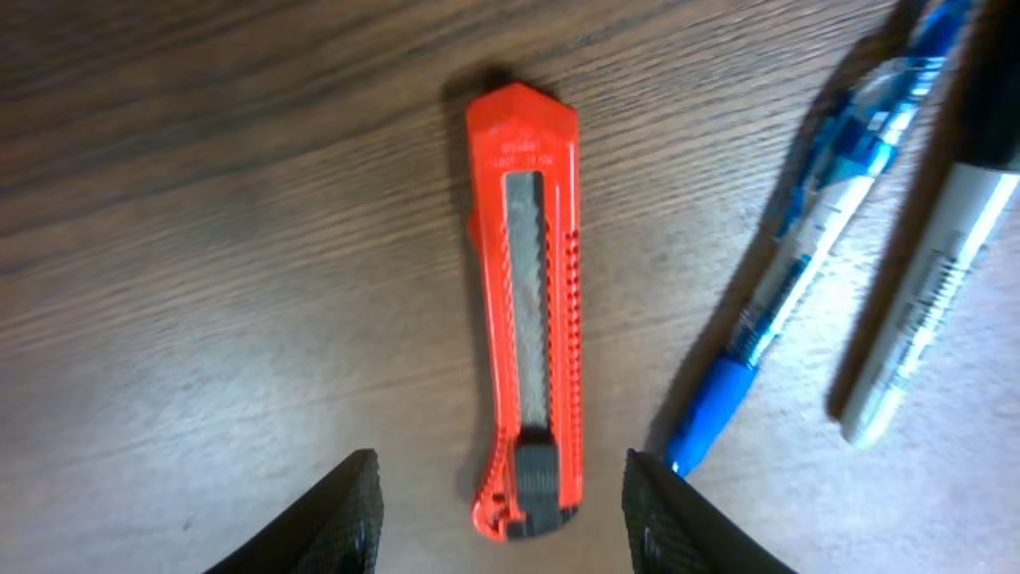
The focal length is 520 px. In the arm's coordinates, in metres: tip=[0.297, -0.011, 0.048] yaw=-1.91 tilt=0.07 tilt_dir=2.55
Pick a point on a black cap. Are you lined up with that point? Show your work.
Black cap: pixel (993, 93)
Spot straight below the gripper: (509, 323)
Error right in the image ≈ 0.103 m
Error up in the image ≈ 0.060 m
Image right, in the arm's axes = (cos(yaw), sin(yaw)) = (cos(-1.91), sin(-1.91)) = (-0.333, -0.943)
Image up, in the arm's axes = (-sin(yaw), cos(yaw)) = (0.943, -0.333)
Move = error right × image right + error up × image up = 0.103 × (-0.333, -0.943) + 0.060 × (0.943, -0.333) = (0.022, -0.117) m
Goal = tip + move = (0.297, -0.011) + (0.022, -0.117) = (0.319, -0.128) m
Distance to move = √(0.022² + (-0.117)²) = 0.119 m
Lined up (within 0.02 m)? 0.119 ≥ 0.02, so no
